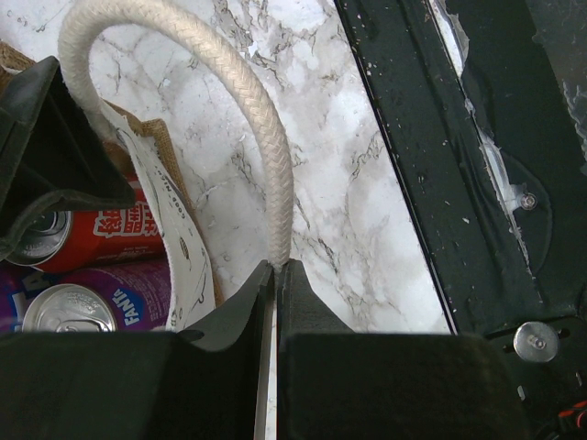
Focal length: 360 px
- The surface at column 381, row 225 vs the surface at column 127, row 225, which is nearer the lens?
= surface at column 127, row 225
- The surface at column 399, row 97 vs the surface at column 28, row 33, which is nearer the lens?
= surface at column 399, row 97
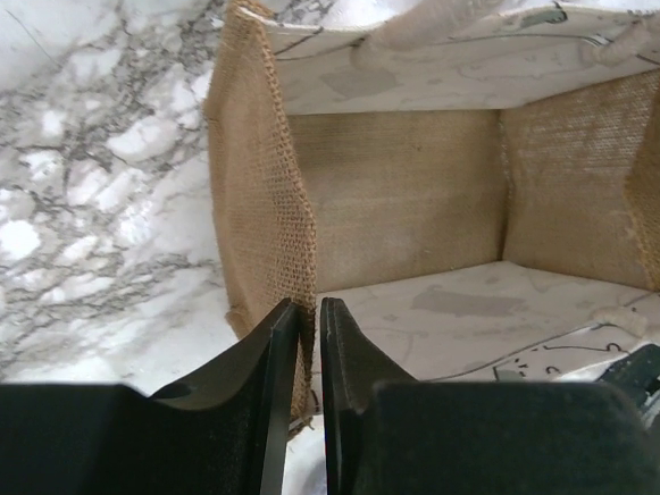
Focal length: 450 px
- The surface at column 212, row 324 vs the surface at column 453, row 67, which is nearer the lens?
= surface at column 453, row 67
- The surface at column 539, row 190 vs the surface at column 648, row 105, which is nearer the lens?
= surface at column 648, row 105
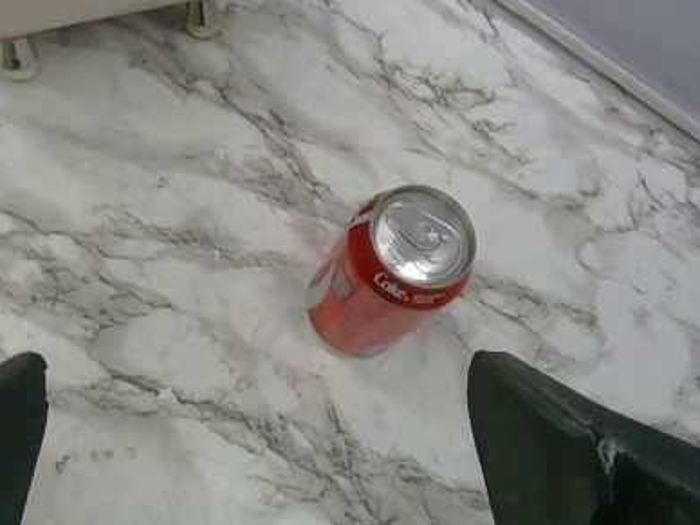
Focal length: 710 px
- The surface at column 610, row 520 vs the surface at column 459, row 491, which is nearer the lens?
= surface at column 610, row 520
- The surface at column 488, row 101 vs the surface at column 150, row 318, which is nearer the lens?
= surface at column 150, row 318
